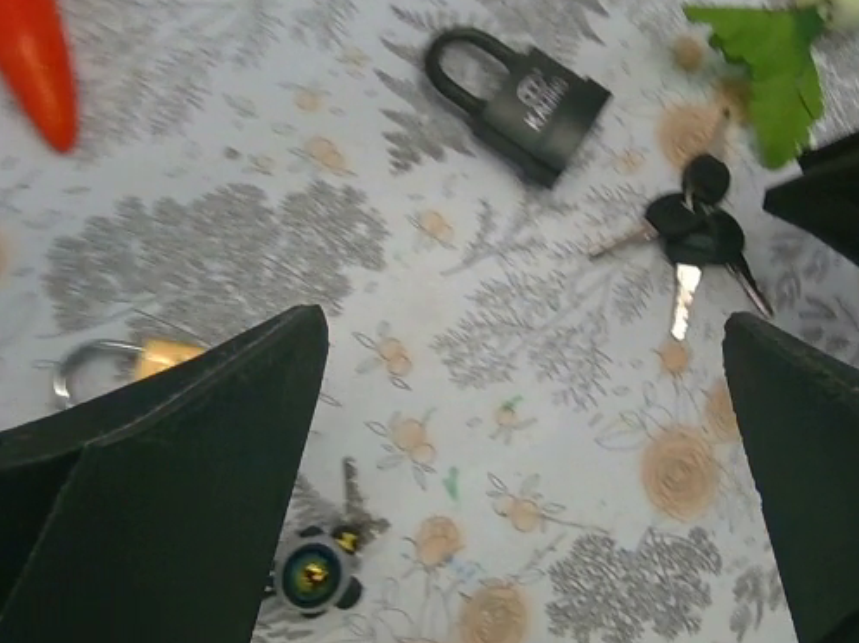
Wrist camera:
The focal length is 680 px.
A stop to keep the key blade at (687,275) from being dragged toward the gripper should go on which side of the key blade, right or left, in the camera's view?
left
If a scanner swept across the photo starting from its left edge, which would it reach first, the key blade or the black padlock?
the black padlock
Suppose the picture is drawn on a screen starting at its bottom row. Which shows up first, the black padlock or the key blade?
the key blade
